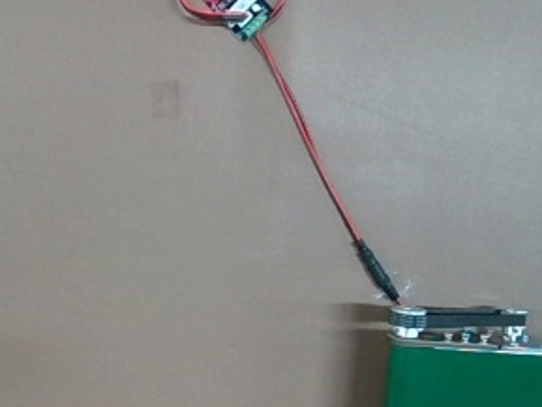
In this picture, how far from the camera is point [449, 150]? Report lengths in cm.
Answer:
Looks like 64.3 centimetres.
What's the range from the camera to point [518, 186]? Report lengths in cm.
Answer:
It's roughly 65.7 centimetres from the lens.
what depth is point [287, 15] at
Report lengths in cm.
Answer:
Maybe 60.8 centimetres.
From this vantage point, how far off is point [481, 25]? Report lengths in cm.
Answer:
Maybe 64.1 centimetres.
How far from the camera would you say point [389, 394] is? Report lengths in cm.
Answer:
Depth: 58.0 centimetres.
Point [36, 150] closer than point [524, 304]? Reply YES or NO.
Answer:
YES
